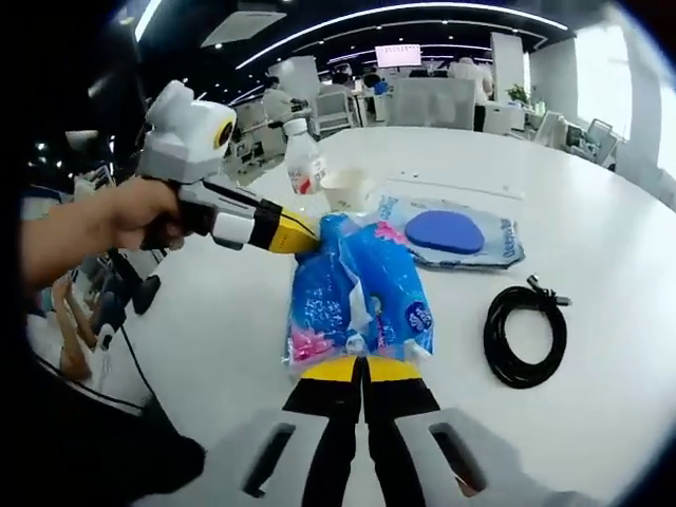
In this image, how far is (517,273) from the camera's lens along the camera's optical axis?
9.17 inches

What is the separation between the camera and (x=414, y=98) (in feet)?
2.927

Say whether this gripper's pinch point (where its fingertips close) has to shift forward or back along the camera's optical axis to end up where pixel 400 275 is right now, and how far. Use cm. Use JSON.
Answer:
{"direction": "forward", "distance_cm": 2.6}

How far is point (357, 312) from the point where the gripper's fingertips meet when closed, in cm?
2.9

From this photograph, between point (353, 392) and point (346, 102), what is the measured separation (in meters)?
3.060

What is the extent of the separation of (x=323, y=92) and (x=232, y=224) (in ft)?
10.310

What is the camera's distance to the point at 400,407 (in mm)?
66

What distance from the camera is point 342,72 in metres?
2.546

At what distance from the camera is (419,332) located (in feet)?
0.453

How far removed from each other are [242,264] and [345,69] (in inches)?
142.67

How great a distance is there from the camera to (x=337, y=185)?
32.1 cm

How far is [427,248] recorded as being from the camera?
0.937 feet

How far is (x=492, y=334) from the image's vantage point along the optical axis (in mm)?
178

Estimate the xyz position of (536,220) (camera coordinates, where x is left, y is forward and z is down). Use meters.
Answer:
(-0.316, 0.296, -0.066)

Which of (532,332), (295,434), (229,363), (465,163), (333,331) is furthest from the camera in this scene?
(465,163)

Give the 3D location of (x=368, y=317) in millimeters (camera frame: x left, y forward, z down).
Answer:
(-8, 146, 40)

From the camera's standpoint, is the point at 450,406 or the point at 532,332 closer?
the point at 450,406

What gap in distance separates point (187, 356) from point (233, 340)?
87 millimetres

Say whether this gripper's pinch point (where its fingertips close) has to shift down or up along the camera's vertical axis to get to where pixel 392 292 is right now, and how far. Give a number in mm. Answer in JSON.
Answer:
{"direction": "up", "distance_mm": 32}

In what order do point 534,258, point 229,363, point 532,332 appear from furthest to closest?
point 534,258
point 229,363
point 532,332

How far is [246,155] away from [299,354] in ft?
15.487

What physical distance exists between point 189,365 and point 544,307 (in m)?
0.441

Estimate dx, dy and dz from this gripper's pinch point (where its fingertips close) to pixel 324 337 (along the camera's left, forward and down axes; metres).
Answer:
(0.033, 0.017, -0.001)

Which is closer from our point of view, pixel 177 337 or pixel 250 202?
pixel 250 202

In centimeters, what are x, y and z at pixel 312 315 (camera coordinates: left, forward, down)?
(3.2, 15.5, 4.1)

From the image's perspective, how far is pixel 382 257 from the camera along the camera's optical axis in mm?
162

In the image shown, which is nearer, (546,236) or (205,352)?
(205,352)
